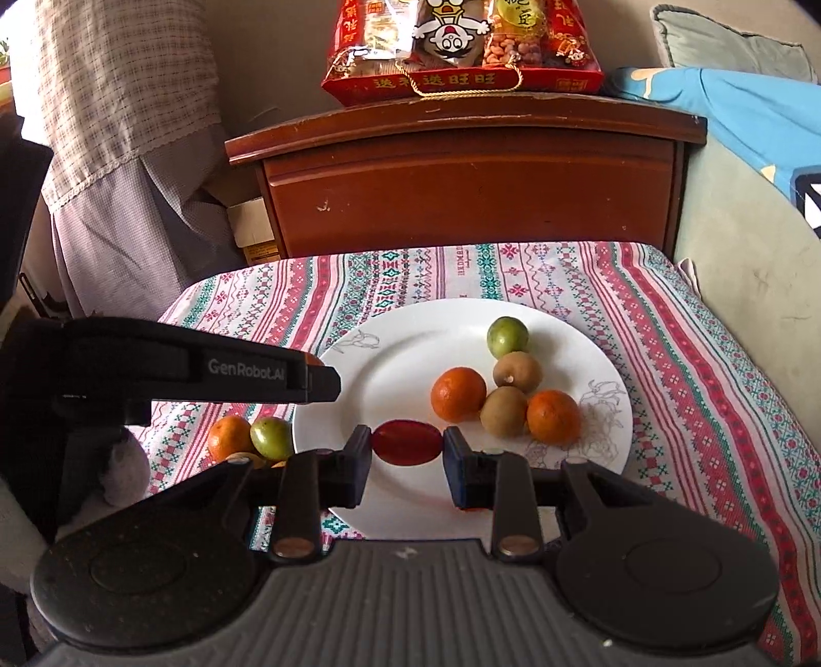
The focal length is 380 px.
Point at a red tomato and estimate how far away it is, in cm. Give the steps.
Position in the image: (407, 442)
Edges: (407, 419), (407, 466)
Apparent size = 466 - 419 = 47 px
Real size: about 1.7 cm
Depth = focal length * real size / apparent size = 380 * 1.7 / 47 = 13.7 cm
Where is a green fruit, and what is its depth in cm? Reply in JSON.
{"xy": [271, 436], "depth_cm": 21.0}
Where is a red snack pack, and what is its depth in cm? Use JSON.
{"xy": [462, 46], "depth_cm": 39.3}
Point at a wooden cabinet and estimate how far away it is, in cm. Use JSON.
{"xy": [462, 179], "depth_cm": 34.0}
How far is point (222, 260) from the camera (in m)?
0.568
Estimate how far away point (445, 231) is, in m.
0.377
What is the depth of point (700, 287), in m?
0.300
